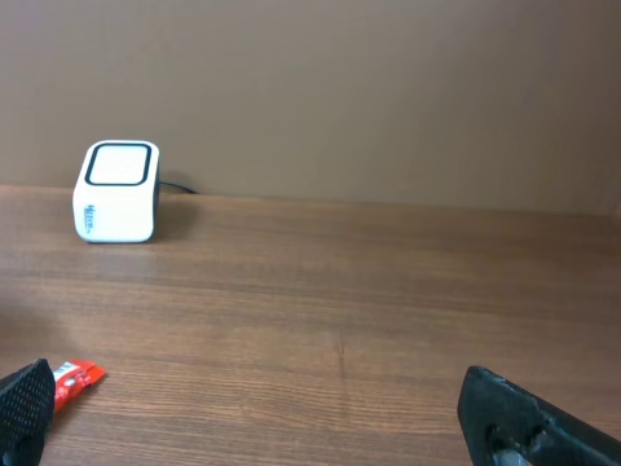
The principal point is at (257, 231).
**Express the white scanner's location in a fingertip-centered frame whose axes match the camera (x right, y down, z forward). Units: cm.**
(-16.0, -8.3, 38.2)

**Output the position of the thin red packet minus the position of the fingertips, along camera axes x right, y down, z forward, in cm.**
(-13.1, 6.9, 21.1)

